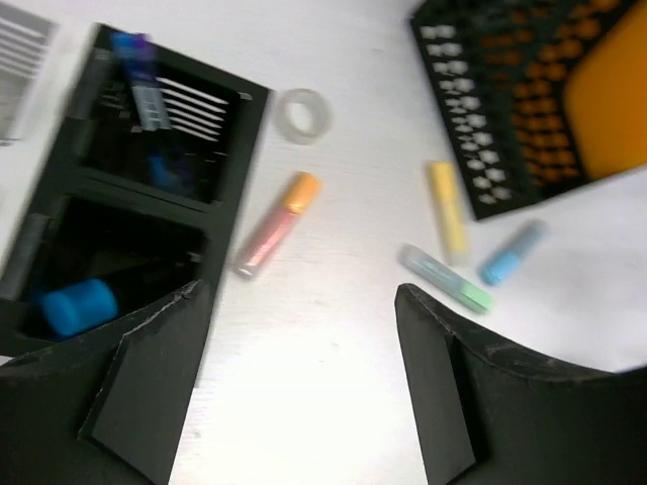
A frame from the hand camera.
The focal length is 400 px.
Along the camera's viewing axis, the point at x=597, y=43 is 39 centimeters out.
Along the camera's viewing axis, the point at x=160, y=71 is 24 centimeters out.
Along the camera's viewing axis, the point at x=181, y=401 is 12 centimeters out.
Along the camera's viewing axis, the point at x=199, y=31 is 39 centimeters out.
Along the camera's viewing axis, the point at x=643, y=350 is 55 centimeters out.
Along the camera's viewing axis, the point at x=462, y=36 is 40 centimeters out.
